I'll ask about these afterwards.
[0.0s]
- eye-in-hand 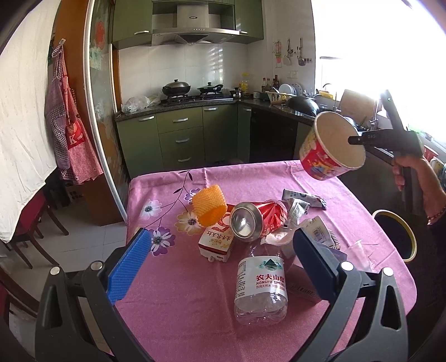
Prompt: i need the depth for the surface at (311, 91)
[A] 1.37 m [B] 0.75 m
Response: [A]

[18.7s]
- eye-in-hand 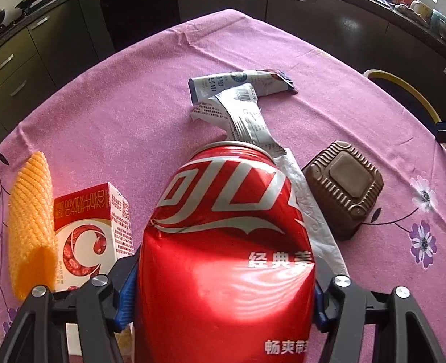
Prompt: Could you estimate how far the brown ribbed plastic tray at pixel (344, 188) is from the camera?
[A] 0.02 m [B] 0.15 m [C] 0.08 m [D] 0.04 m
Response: [B]

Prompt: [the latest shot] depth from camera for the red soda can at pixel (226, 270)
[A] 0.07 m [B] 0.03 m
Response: [A]

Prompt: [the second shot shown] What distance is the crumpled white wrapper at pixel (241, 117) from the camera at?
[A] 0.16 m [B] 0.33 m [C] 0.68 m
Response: [A]

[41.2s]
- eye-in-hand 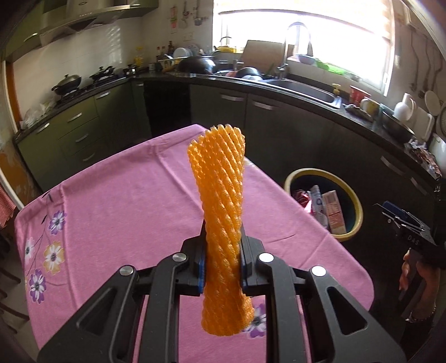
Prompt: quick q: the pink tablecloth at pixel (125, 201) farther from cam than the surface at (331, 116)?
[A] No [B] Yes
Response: [A]

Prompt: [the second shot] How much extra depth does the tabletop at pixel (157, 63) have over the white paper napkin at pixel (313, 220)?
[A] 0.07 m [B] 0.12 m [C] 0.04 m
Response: [B]

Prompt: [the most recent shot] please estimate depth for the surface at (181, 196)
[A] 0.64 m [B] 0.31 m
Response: [B]

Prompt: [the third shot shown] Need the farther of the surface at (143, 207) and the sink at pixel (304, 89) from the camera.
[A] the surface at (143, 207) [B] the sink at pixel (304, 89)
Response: [B]

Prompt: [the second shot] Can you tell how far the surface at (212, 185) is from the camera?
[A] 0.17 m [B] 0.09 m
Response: [B]

